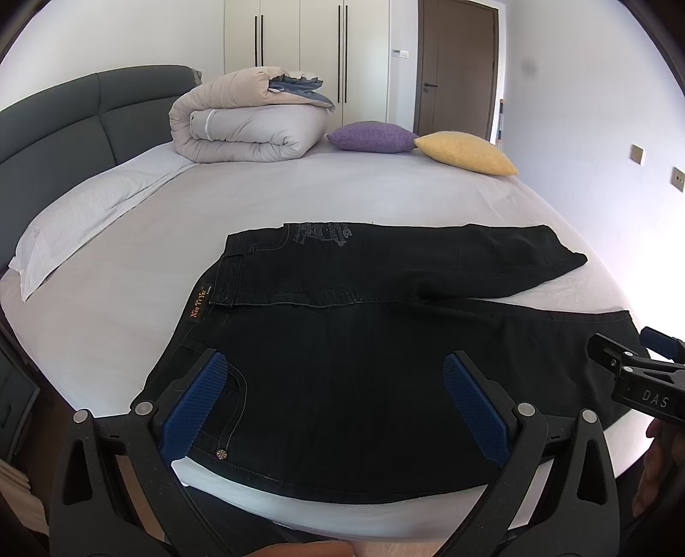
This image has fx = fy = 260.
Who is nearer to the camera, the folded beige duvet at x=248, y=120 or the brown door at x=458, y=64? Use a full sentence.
Measured from the camera, the closer of the folded beige duvet at x=248, y=120 and the brown door at x=458, y=64 is the folded beige duvet.
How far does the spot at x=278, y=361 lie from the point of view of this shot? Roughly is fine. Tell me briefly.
The spot at x=278, y=361 sits 27 cm from the camera.
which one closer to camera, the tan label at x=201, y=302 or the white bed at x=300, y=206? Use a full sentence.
Between the tan label at x=201, y=302 and the white bed at x=300, y=206, the one more in the foreground is the tan label.
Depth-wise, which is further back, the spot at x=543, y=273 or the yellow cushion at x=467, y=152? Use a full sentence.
Depth comparison of the spot at x=543, y=273 and the yellow cushion at x=467, y=152: the farther is the yellow cushion at x=467, y=152.
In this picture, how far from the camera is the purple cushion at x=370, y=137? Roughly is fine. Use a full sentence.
The distance between the lens and the purple cushion at x=370, y=137 is 107 cm.
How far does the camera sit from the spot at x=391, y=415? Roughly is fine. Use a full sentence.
The picture puts the spot at x=391, y=415 at a depth of 22 cm.
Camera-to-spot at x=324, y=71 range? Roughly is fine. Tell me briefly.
The depth at the spot at x=324, y=71 is 214 cm.
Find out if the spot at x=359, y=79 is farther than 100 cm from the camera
yep
